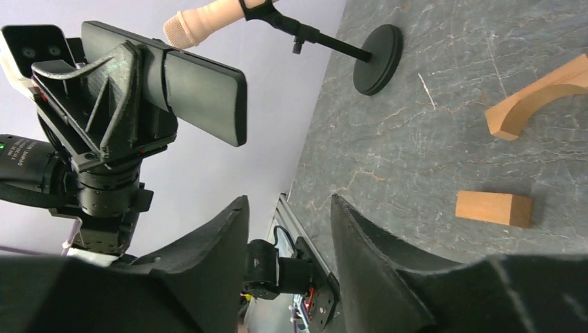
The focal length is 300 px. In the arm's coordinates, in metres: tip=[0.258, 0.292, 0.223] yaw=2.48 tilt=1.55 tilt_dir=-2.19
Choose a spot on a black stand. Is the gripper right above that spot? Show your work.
Black stand: at (378, 55)
Going straight down, the gripper lands at: (554, 259)
Error right in the picture ≈ -0.075 m
Error up in the picture ≈ 0.345 m
Picture right, in the arm's axes = (cos(yaw), sin(yaw)) = (cos(2.48), sin(2.48)) = (-0.789, 0.614)
Picture up, in the arm's axes = (-sin(yaw), cos(yaw)) = (-0.614, -0.789)
Move = error right × picture right + error up × picture up = -0.075 × (-0.789, 0.614) + 0.345 × (-0.614, -0.789) = (-0.153, -0.318) m
New position = tip + move = (0.258, 0.292) + (-0.153, -0.318) = (0.105, -0.026) m
Length of the move = √((-0.153)² + (-0.318)²) = 0.353 m
Lined up (within 0.02 m)? 0.353 ≥ 0.02, so no
